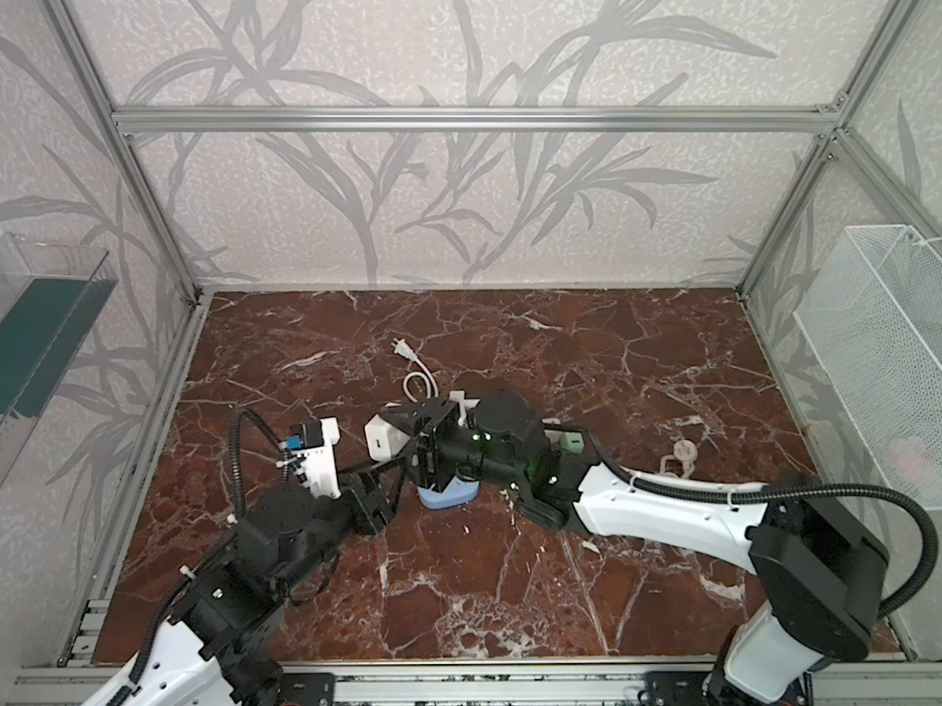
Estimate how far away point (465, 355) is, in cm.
113.6
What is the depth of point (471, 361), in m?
1.126
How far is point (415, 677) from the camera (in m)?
0.787
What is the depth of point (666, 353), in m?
1.136
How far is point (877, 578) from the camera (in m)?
0.475
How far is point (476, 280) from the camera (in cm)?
127.0
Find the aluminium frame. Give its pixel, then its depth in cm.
(595, 704), 76.8 cm
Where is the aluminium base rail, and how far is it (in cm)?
(388, 704), 76.7 cm
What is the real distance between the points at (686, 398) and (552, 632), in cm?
49.1
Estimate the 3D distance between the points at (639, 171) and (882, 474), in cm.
61.7
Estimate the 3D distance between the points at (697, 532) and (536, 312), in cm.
72.8
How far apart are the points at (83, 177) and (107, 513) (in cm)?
55.3
